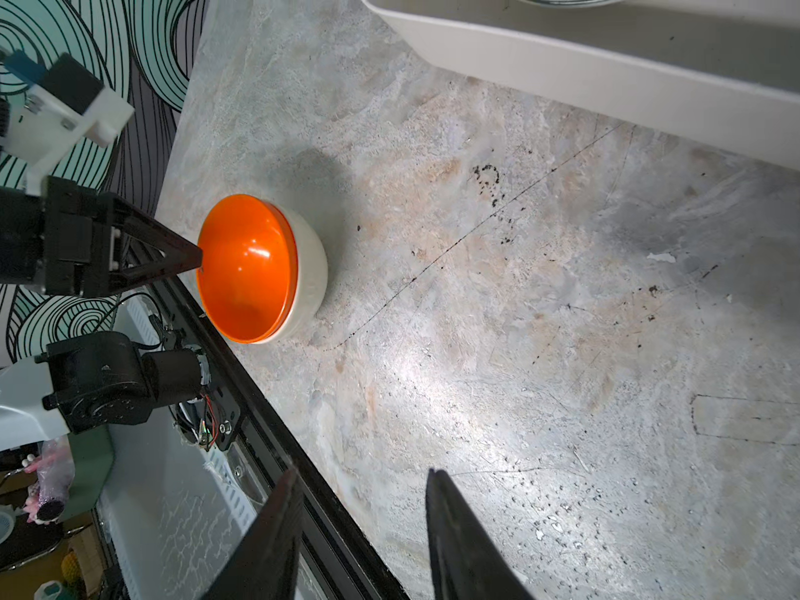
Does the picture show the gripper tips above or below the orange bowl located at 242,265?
Below
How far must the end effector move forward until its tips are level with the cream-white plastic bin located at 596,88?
Approximately 12 cm
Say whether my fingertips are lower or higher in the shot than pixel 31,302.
Lower
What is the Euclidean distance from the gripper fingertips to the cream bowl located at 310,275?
Approximately 19 cm
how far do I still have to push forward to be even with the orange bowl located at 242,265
Approximately 22 cm
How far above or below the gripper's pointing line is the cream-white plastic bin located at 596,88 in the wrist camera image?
10 cm up
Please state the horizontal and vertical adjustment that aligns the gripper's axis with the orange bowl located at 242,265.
10 cm left, 3 cm down
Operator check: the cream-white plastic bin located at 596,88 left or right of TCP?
Right
